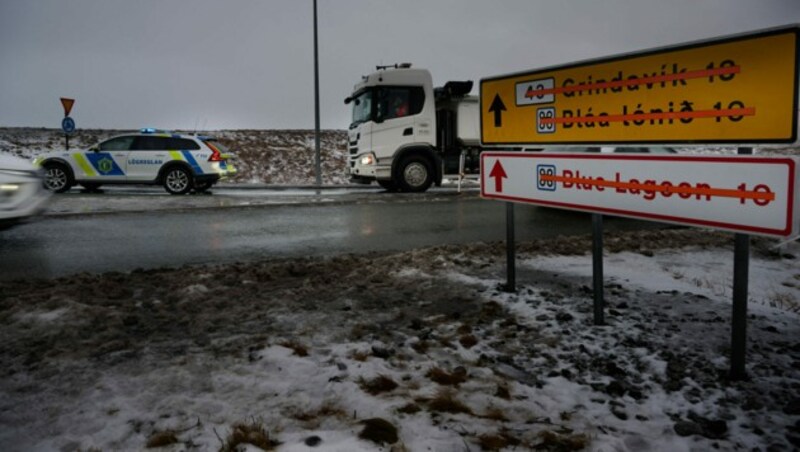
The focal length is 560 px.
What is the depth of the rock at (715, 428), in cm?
237.3
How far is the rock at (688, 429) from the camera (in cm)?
239.1
